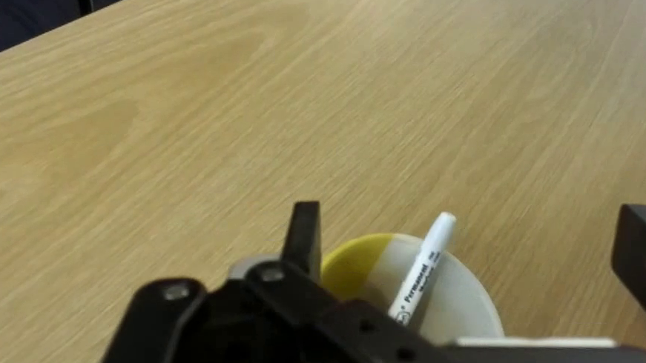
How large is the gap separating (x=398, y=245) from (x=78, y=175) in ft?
0.685

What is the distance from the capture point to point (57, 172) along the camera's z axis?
13.73 inches

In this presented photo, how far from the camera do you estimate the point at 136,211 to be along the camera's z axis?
349 millimetres

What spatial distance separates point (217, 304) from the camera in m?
0.116

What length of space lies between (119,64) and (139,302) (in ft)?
1.091

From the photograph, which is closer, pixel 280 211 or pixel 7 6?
pixel 280 211

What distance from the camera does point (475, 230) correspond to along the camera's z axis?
1.344ft

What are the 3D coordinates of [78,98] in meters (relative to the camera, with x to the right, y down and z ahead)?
(-0.163, -0.057, 0.379)

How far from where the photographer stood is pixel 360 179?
406mm

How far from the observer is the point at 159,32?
42.8 cm

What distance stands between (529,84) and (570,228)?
163 mm

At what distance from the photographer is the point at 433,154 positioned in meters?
0.440

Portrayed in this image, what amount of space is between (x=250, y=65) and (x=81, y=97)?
124mm

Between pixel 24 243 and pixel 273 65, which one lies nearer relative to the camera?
pixel 24 243

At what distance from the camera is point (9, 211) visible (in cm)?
32.9

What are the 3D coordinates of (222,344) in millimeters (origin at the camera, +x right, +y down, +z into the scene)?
(-20, 33, 116)

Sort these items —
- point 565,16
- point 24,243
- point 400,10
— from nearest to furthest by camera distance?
point 24,243 < point 400,10 < point 565,16

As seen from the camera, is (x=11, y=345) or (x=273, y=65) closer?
(x=11, y=345)

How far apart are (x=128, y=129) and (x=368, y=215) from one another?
0.174 meters

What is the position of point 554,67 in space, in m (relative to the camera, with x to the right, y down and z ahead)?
(0.246, -0.122, 0.555)

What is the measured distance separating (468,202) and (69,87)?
0.299 metres

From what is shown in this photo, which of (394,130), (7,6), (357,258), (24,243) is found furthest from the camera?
(7,6)

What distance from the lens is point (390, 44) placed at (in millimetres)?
499
